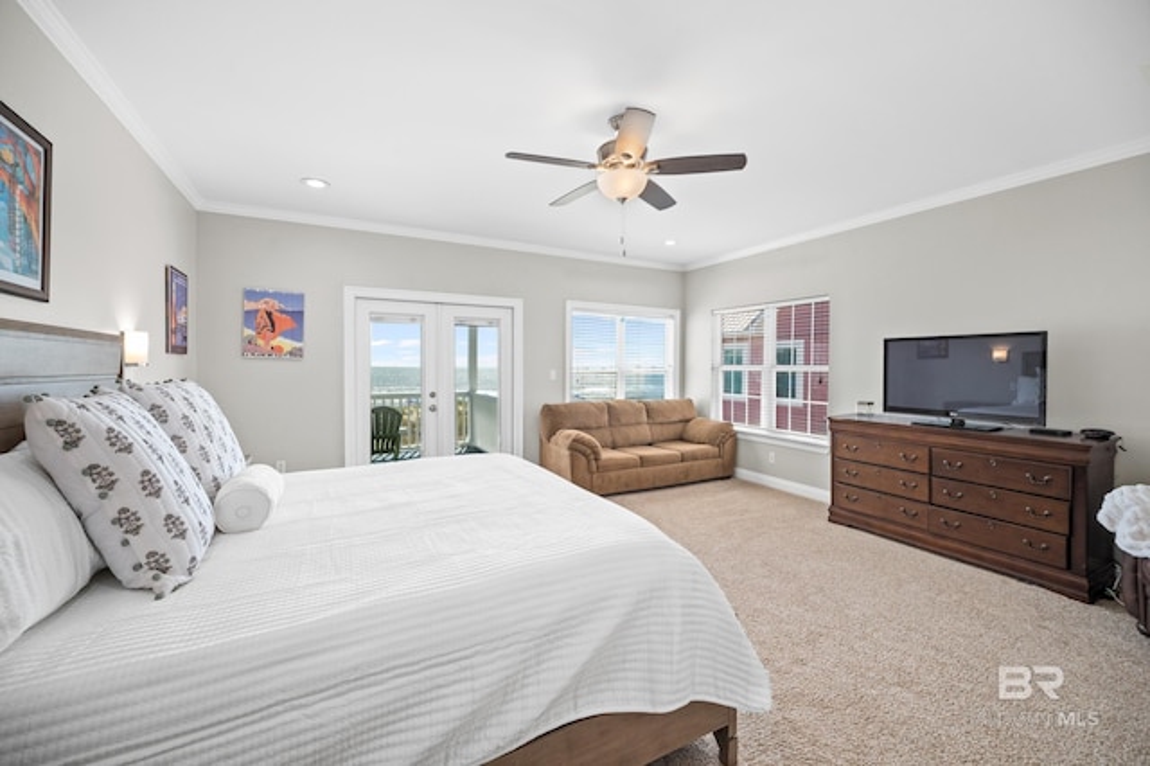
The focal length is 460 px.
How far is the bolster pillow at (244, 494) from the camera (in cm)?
161.5
